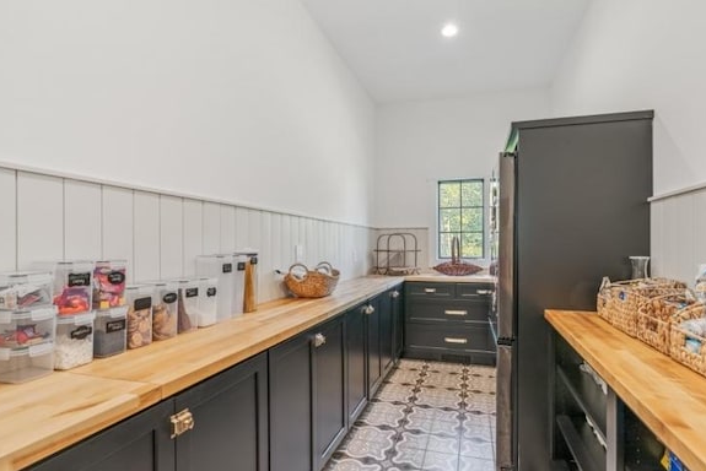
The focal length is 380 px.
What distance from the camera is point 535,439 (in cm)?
188

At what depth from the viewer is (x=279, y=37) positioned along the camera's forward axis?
2.59m

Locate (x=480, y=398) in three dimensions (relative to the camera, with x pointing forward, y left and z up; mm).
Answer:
(2900, -997, -1268)

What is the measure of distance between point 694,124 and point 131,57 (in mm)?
2191

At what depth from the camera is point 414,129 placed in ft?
15.6

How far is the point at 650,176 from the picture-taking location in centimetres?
178

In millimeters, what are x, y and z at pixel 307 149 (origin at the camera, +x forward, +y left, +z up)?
(3001, 350, 673)

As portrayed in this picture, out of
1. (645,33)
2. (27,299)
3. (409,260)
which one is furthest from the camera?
(409,260)

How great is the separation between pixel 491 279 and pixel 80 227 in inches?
126

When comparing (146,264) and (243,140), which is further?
(243,140)

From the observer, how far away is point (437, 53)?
11.9 ft

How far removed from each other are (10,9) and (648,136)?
248cm

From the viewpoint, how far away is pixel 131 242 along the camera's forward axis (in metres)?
1.46

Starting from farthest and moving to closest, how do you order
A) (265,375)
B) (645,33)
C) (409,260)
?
(409,260), (645,33), (265,375)

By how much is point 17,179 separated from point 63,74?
377 mm

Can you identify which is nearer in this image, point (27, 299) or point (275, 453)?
point (27, 299)

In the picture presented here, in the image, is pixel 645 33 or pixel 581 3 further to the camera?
pixel 581 3

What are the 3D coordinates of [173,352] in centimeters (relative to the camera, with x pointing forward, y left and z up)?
(120, 56, -37)

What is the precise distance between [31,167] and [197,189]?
69 cm

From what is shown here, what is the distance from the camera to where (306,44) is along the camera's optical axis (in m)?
3.00

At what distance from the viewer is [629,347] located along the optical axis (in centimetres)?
124

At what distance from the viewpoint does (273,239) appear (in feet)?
8.03

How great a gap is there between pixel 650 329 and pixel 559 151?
97cm
